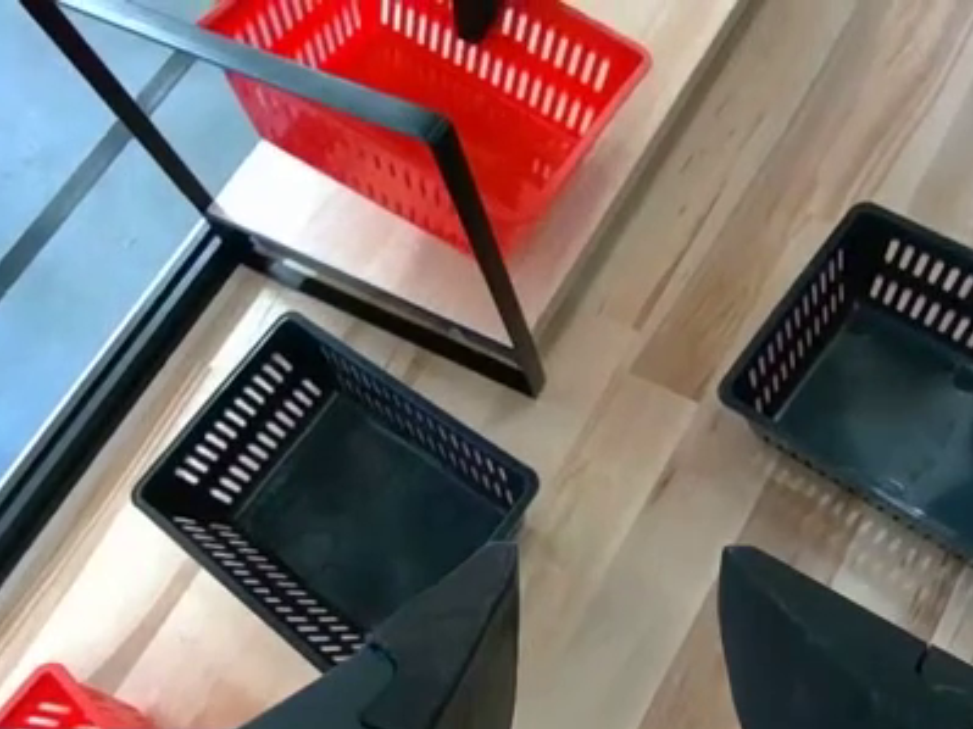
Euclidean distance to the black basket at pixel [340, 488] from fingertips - 31.3 cm
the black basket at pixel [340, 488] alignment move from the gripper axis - 12.3 cm to the left, then 10.0 cm down
